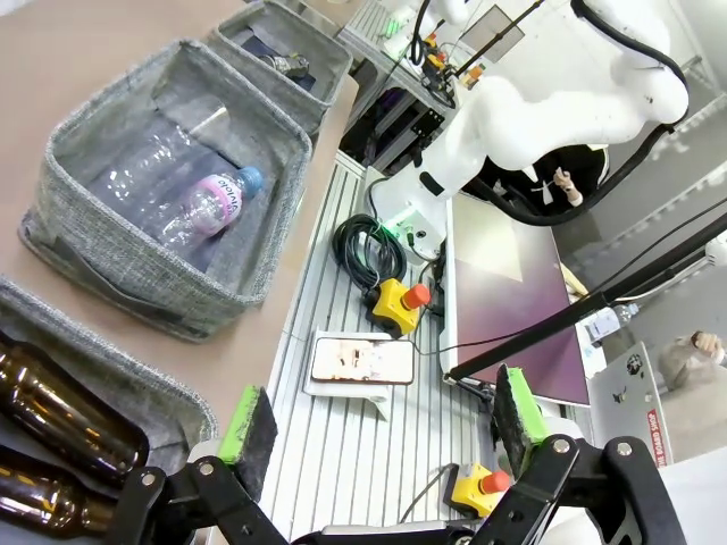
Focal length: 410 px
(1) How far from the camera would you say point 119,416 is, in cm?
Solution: 24.9 centimetres
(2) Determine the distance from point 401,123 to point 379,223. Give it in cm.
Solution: 151.4 centimetres
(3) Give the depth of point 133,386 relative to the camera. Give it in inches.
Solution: 11.1 inches
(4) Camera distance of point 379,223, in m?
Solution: 0.862 metres
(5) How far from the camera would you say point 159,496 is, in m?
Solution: 0.081 metres
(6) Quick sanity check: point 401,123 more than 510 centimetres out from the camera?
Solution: nope
